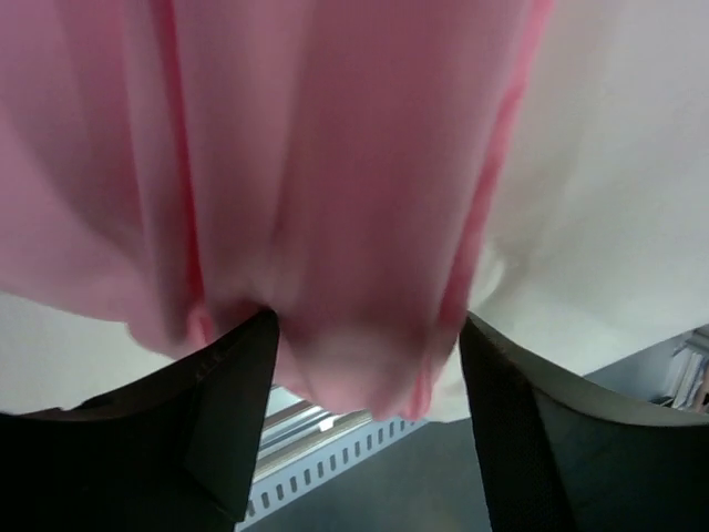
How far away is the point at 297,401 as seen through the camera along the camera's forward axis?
11.31 inches

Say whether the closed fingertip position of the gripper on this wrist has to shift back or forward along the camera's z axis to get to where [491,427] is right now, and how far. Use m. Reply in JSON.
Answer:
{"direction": "back", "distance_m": 0.041}

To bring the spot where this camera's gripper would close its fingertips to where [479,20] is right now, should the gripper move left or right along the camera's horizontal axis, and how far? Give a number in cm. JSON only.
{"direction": "right", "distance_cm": 2.6}

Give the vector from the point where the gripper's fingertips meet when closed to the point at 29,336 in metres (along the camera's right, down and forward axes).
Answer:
(-0.146, 0.011, 0.038)

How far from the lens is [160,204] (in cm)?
11.9

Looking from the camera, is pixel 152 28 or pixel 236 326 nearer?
pixel 152 28

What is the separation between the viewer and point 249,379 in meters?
0.117

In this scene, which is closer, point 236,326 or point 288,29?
point 288,29

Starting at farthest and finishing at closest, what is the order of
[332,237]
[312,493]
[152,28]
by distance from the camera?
[312,493] > [332,237] > [152,28]

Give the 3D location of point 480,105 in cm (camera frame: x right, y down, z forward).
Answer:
(3.0, -4.1, 10.9)

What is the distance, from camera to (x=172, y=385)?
3.37 inches

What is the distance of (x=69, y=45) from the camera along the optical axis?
0.102 meters

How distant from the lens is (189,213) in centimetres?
12.2

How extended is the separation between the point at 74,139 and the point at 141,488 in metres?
0.093

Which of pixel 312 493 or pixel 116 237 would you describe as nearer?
pixel 116 237

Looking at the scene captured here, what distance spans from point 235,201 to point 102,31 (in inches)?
1.94

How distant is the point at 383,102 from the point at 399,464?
35.5cm

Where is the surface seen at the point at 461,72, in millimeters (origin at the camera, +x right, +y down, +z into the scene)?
(24, -47, 104)

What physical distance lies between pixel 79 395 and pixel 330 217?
0.171 meters

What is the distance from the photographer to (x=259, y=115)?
10.9 centimetres

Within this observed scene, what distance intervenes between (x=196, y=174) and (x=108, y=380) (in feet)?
0.500

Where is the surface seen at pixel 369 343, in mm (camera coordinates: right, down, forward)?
(3, 25, 144)

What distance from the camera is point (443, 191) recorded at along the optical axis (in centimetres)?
11.8

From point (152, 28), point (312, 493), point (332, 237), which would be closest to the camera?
point (152, 28)

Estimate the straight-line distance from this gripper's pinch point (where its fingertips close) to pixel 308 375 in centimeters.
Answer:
2.7

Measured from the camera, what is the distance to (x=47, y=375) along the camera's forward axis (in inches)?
7.76
